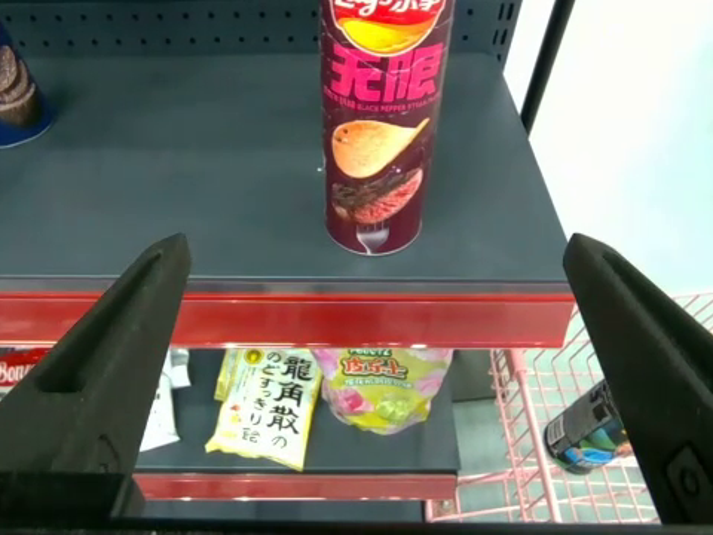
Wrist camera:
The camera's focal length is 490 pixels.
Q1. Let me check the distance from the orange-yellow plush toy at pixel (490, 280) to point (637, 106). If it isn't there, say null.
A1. null

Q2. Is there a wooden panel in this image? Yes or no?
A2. no

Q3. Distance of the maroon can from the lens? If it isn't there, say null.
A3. 238 millimeters

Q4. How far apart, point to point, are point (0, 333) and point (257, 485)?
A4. 433 millimeters

